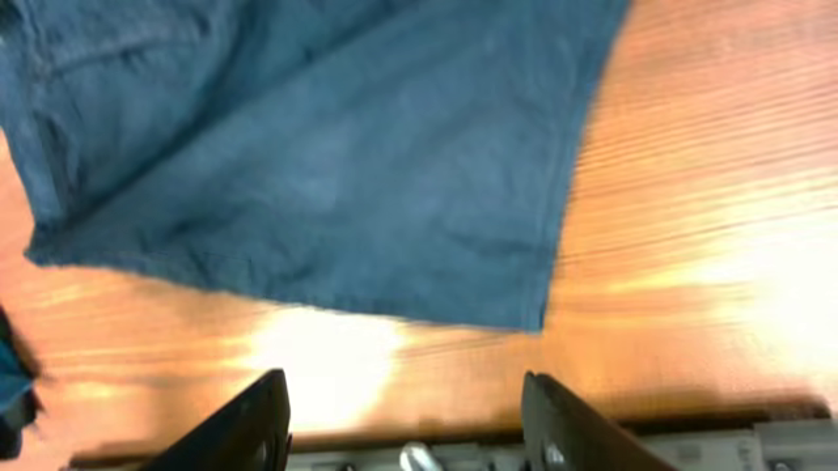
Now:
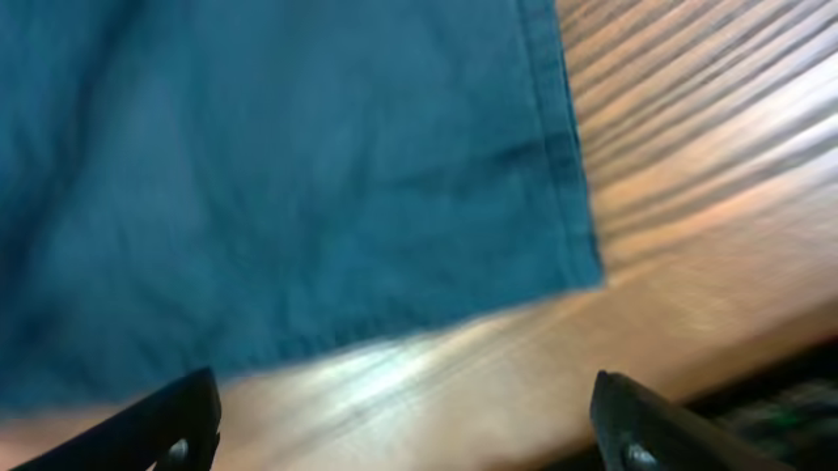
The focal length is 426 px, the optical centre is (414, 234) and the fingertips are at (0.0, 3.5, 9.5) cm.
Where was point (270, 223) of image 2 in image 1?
[368, 225]
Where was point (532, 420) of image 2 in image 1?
[465, 401]
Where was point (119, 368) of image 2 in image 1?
[226, 270]
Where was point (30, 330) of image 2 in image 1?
[185, 225]
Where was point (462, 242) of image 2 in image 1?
[471, 279]
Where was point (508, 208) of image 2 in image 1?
[503, 272]
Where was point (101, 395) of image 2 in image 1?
[204, 282]
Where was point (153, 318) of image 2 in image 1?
[266, 249]
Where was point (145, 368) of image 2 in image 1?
[244, 276]
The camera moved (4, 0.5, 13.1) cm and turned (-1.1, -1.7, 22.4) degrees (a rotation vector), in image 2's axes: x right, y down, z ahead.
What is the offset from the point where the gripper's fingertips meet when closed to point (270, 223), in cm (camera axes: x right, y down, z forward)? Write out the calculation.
In image 1: (368, 225)
Lens distortion: small
With the camera's turn undone = (368, 225) rotated by (1.1, 1.7, -22.4) degrees = (379, 233)
Disparity in x = 379 - 270 = 109 px
Pixels from centre = 379 - 414 = -35 px
Depth = (focal length × move right - pixels from centre × move ahead) / disparity = (426 × 4 - (-35) × 13.1) / 109 = (1704 - (-458.5)) / 109 = 2162.5 / 109 = 19.8 cm
Right of the camera = (x - centre x) × depth / focal length = (270 - 414) × 19.8 / 426 = -6.7 cm
Down from the camera = (y - centre y) × depth / focal length = (223 - 234) × 19.8 / 426 = -0.5 cm
Offset = (right, down, depth) - fingertips = (-6.7, -0.5, 19.8) - (0.0, 3.5, 9.5) = (-6.7, -4.0, 10.3) cm
If I closed now, would that point be between the fingertips? no
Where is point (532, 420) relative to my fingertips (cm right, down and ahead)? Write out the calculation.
In image 1: (465, 401)
Lens distortion: small
With the camera's turn undone = (465, 401) rotated by (1.1, 1.7, -22.4) degrees = (535, 358)
Disparity in y = 358 - 420 = -62 px
Pixels from centre = 358 - 234 = 124 px
Depth = (focal length × move down - pixels from centre × move ahead) / disparity = (426 × 0.5 - 124 × 13.1) / (-62) = (213 - 1624.4) / (-62) = -1411.4 / (-62) = 22.8 cm
Right of the camera = (x - centre x) × depth / focal length = (532 - 414) × 22.8 / 426 = 6.3 cm
Down from the camera = (y - centre y) × depth / focal length = (420 - 234) × 22.8 / 426 = 10.0 cm
Offset = (right, down, depth) - fingertips = (6.3, 10.0, 22.8) - (0.0, 3.5, 9.5) = (6.3, 6.5, 13.3) cm
If I closed now, would that point be between the fingertips? no
